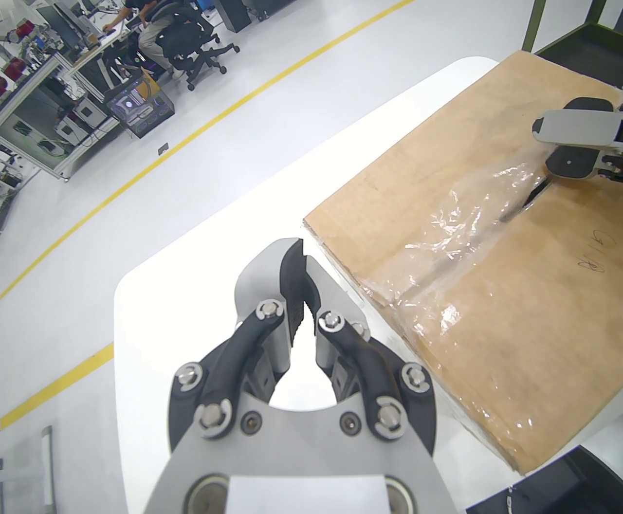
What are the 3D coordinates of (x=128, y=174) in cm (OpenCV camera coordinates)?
(-157.4, -76.4, 203.1)

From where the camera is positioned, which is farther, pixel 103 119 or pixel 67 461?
pixel 103 119

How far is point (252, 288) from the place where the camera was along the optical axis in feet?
0.355

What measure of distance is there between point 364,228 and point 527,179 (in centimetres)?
13.2

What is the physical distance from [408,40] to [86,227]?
2959 mm

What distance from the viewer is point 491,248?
163 millimetres

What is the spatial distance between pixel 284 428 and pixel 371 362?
0.032 m

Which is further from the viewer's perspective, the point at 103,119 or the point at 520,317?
the point at 103,119

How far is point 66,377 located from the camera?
1.307m

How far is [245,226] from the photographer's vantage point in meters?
0.485

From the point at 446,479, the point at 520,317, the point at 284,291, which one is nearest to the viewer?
the point at 284,291

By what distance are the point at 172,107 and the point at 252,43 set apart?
109.8 cm

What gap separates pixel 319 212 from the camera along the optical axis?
0.233 metres

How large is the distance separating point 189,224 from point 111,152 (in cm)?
182.5

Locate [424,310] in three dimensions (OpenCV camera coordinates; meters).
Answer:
(0.085, 0.036, 0.159)

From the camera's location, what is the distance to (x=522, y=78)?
21.0cm

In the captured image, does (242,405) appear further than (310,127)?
No

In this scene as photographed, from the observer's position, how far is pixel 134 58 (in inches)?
100.78

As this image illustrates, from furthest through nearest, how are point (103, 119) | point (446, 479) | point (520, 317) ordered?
1. point (103, 119)
2. point (446, 479)
3. point (520, 317)

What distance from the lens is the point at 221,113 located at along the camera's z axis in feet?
6.317

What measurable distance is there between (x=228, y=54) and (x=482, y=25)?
237.3 centimetres

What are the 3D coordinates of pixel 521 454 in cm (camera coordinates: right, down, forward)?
(12.7, 11.3, 11.8)

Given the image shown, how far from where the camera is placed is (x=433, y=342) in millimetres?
151
